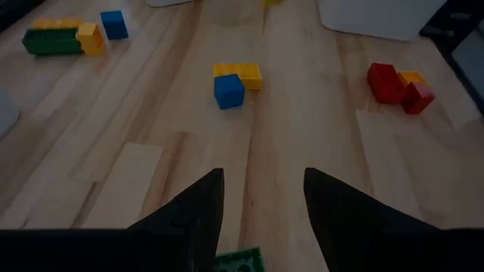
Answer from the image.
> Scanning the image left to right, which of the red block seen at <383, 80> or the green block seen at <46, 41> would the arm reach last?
the red block
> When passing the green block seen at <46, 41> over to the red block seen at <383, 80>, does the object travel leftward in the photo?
no
